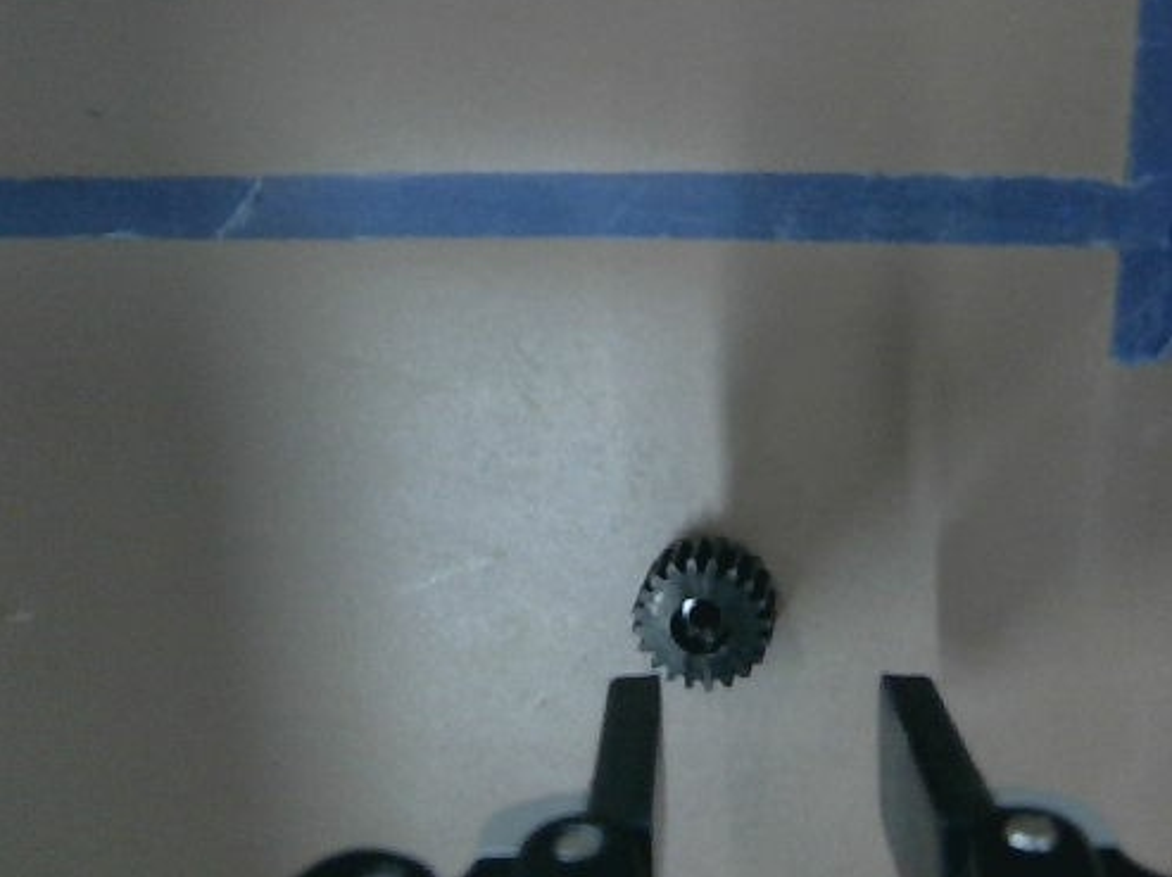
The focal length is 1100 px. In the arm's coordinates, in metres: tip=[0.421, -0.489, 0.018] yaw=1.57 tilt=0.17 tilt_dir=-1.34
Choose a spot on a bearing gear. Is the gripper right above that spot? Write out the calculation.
Bearing gear: at (707, 607)
Spot straight below the gripper: (782, 692)
Offset right in the image ~ -0.011 m
Offset up in the image ~ 0.017 m
Image right, in the arm's axes = (cos(yaw), sin(yaw)) = (cos(1.57), sin(1.57)) = (0.001, 1.000)
Image up, in the arm's axes = (-sin(yaw), cos(yaw)) = (-1.000, 0.001)
Move = offset right * image right + offset up * image up = -0.011 * (0.001, 1.000) + 0.017 * (-1.000, 0.001) = (-0.017, -0.011) m
Target = tip + move = (0.421, -0.489) + (-0.017, -0.011) = (0.404, -0.500) m
Distance to move = sqrt((-0.017)**2 + (-0.011)**2) = 0.02025 m
Lined up (within 0.02 m)? 0.02025 >= 0.02, so no
